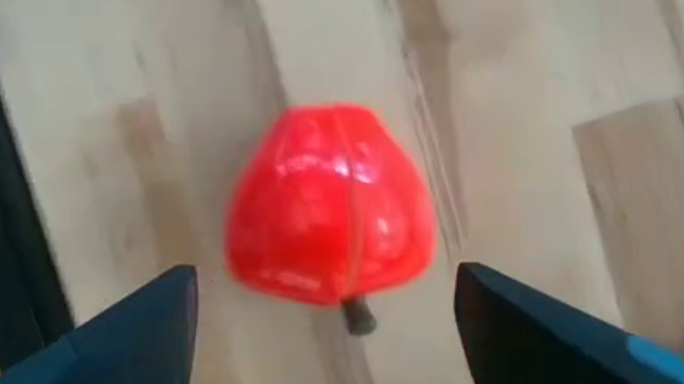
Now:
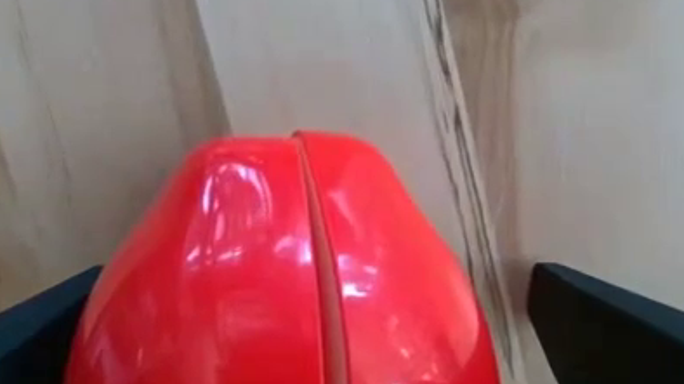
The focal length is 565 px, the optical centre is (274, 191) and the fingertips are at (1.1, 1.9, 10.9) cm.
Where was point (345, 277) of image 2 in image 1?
[361, 173]
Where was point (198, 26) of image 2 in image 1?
[271, 52]
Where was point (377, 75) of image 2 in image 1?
[372, 76]
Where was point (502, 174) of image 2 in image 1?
[446, 131]
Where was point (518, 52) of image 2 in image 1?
[451, 60]
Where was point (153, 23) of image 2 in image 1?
[246, 53]
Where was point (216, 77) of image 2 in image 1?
[282, 79]
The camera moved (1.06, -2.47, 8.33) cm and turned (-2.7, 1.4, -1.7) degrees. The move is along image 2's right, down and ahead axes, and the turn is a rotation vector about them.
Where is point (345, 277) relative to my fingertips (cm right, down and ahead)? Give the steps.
Same point in image 1: (361, 173)
Lens distortion: small
With the camera's turn undone = (361, 173) rotated by (2.7, -1.4, 1.7) degrees = (348, 149)
Disparity in y = 149 − 277 = -128 px
Pixels from centre = 149 − 191 = -42 px
Depth = (focal length × move down − pixels from centre × move ahead) / disparity = (565 × (-2.47) − (-42) × 8.33) / (-128) = (-1395.55 − (-349.86)) / (-128) = -1045.69 / (-128) = 8.2 cm
Right of the camera = (x − centre x) × depth / focal length = (345 − 274) × 8.2 / 565 = 1.0 cm
Down from the camera = (y − centre y) × depth / focal length = (277 − 191) × 8.2 / 565 = 1.2 cm
From the fingertips = (right, down, depth) − fingertips = (1.0, 1.2, 8.2) − (1.1, 1.9, 10.9) = (-0.1, -0.7, -2.7) cm
Is that point where the fingertips would close? maybe
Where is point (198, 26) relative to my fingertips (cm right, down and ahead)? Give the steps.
Same point in image 1: (271, 52)
Lens distortion: small
With the camera's turn undone = (271, 52) rotated by (2.7, -1.4, 1.7) degrees = (262, 23)
Disparity in x = 262 − 198 = 64 px
Pixels from centre = 262 − 274 = -12 px
Depth = (focal length × move right − pixels from centre × move ahead) / disparity = (565 × 1.06 − (-12) × 8.33) / 64 = (598.9 − (-99.96)) / 64 = 698.86 / 64 = 10.9 cm
Right of the camera = (x − centre x) × depth / focal length = (198 − 274) × 10.9 / 565 = -1.5 cm
Down from the camera = (y − centre y) × depth / focal length = (26 − 191) × 10.9 / 565 = -3.2 cm
From the fingertips = (right, down, depth) − fingertips = (-1.5, -3.2, 10.9) − (1.1, 1.9, 10.9) = (-2.6, -5.1, 0.0) cm
Is that point where the fingertips would close? no
